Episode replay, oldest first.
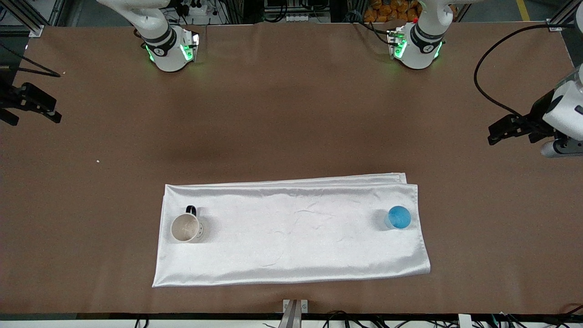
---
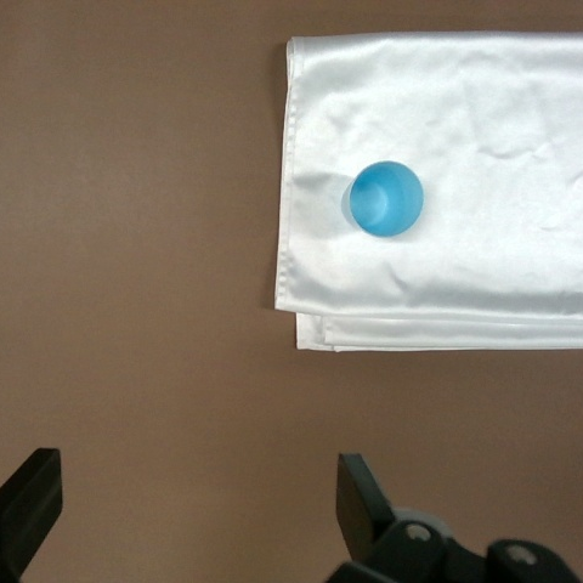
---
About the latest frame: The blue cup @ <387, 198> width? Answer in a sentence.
It measures about 7.9 cm.
